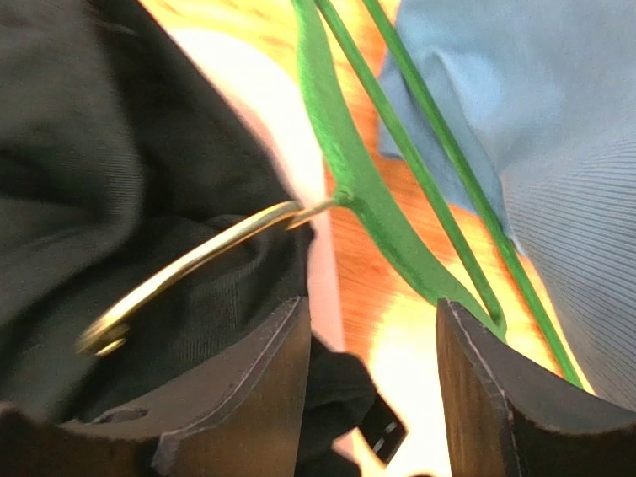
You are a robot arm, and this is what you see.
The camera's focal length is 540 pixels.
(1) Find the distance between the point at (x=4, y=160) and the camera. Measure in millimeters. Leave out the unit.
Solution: 153
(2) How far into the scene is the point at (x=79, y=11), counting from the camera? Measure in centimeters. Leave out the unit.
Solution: 15.6
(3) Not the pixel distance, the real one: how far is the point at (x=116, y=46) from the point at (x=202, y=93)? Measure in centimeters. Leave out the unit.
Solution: 2.6
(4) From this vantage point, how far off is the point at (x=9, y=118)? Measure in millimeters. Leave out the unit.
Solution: 151
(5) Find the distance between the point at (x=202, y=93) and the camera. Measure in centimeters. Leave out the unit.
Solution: 17.2
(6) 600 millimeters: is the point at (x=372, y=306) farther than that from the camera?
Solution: no
